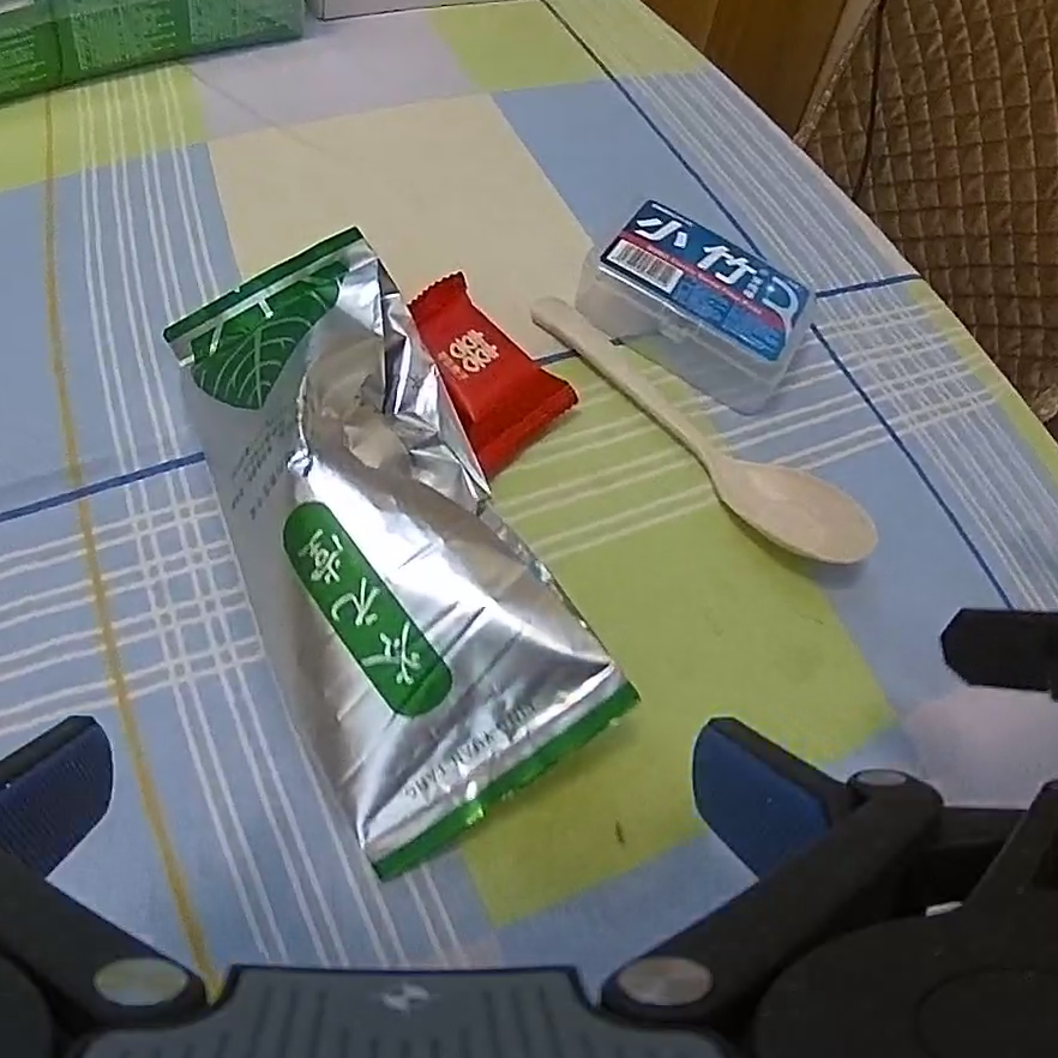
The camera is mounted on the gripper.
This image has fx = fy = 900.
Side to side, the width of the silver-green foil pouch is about 7.4 cm.
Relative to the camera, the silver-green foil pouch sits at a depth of 23.2 cm.
